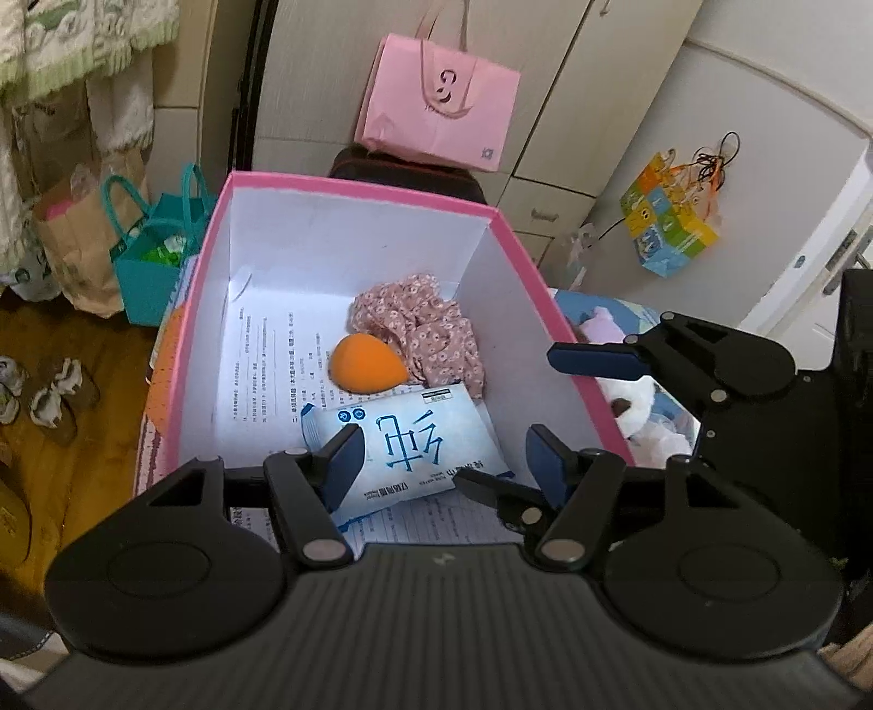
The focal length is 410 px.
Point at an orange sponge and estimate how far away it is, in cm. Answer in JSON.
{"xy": [365, 365], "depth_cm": 26.9}
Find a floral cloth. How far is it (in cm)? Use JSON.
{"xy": [422, 328], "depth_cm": 30.6}
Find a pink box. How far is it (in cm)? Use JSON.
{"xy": [347, 188], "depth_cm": 26.8}
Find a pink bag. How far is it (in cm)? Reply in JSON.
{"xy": [436, 100], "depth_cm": 77.1}
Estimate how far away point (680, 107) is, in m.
0.901
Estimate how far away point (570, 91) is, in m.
0.918
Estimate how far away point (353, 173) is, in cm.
80.1
